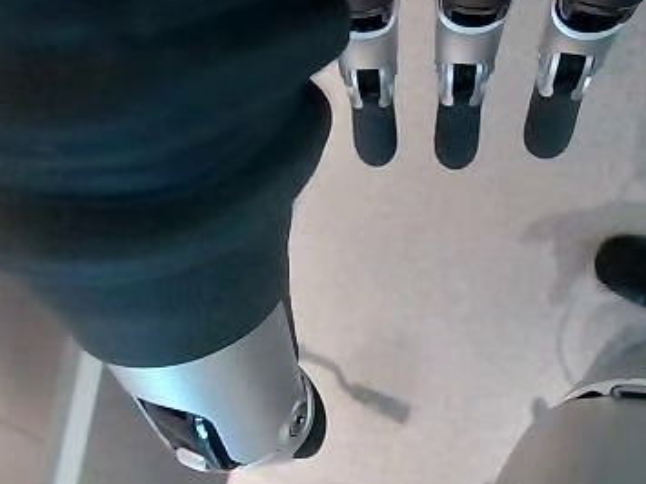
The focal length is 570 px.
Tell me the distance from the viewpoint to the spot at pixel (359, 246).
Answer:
755mm.
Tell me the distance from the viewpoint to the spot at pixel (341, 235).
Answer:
769mm.
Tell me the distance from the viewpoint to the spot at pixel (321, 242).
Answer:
784mm.
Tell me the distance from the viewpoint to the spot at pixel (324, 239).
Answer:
782mm.
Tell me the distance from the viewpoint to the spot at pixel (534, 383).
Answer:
642mm.
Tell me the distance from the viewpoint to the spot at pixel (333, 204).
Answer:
775mm.
